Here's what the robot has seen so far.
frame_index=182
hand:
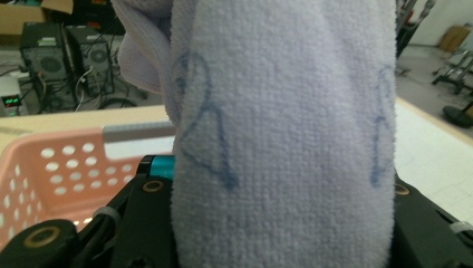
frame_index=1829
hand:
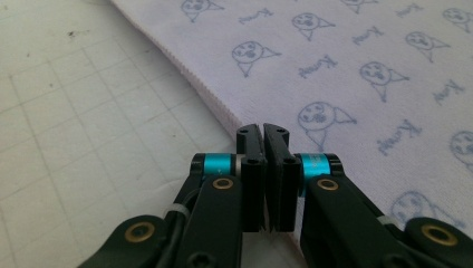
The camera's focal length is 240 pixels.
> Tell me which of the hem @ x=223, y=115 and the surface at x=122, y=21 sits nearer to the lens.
The hem @ x=223, y=115 is closer to the camera.
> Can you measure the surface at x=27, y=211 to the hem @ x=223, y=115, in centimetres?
It's about 9.2cm.
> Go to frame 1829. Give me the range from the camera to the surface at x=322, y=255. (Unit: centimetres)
Depth: 6.8cm.
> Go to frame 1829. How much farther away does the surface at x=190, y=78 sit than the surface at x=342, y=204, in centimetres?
Depth difference is 7.5cm.
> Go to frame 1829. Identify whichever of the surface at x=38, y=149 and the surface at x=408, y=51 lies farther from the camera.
Probably the surface at x=408, y=51.
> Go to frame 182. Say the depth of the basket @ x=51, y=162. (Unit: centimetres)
21.3cm or so.
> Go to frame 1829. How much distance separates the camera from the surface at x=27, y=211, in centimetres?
About 9.7cm from the camera.
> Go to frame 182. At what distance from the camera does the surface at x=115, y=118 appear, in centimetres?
Roughly 38.6cm.
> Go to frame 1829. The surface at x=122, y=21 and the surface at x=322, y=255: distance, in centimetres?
approx 17.8cm
